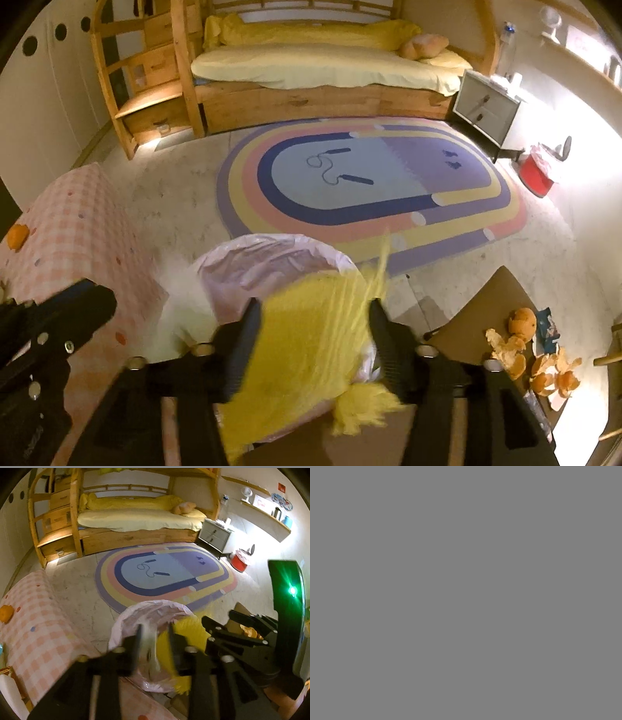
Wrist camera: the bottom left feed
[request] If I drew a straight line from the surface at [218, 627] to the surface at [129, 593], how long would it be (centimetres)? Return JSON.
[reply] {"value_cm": 67.5}
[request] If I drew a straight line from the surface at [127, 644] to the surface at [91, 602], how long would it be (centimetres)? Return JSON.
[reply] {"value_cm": 69.1}
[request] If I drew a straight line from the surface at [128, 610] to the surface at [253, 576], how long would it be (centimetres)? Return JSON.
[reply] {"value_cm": 176.7}
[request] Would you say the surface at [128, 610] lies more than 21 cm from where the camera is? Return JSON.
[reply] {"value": true}
